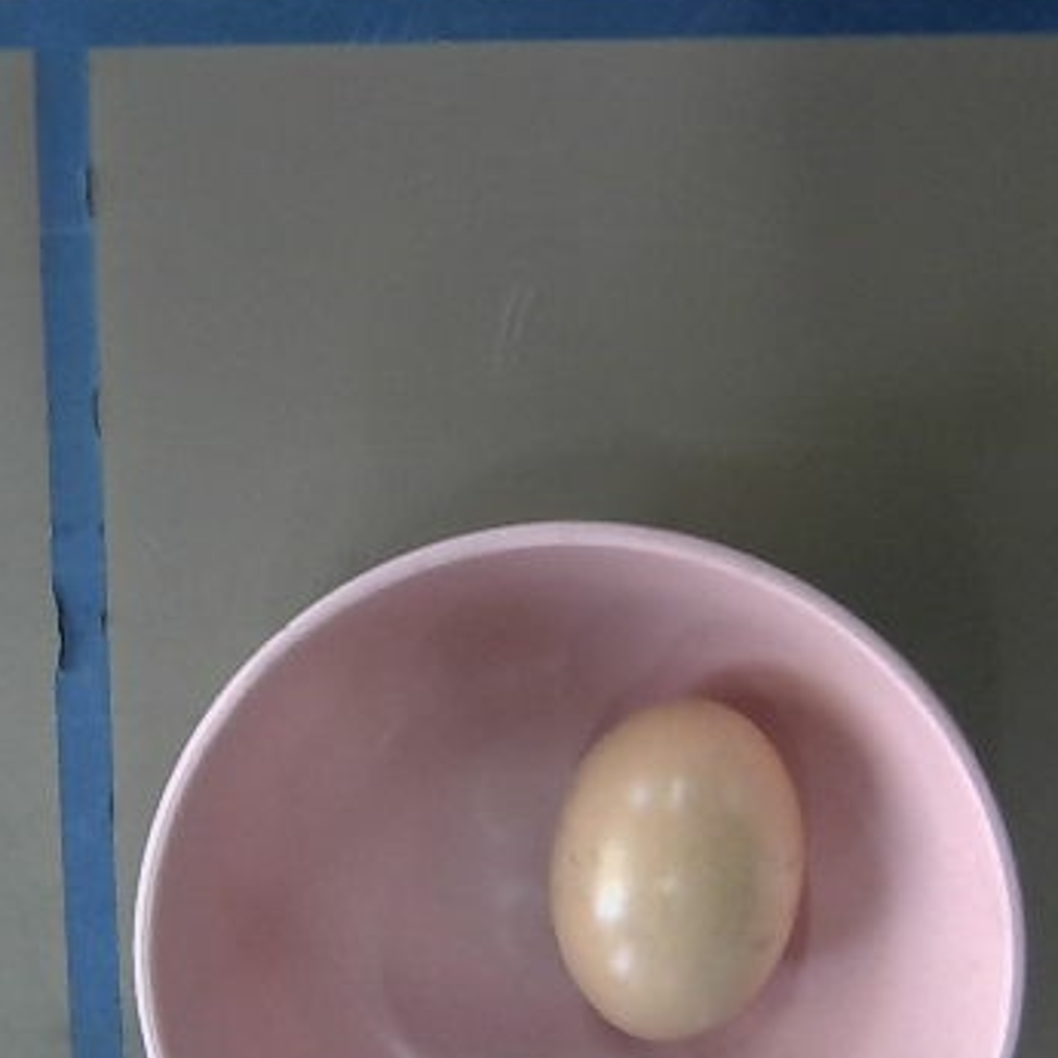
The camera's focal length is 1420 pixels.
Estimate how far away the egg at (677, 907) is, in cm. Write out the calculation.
Real span ≈ 5.6 cm
Opposite edges: (677, 700), (677, 1038)
Apparent span = 1038 − 700 = 338 px
Depth = focal length × real span ÷ apparent span = 1420 × 5.6 ÷ 338 = 23.5 cm
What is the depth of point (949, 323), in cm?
25.3
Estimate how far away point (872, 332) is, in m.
0.254
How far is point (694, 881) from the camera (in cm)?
22.8
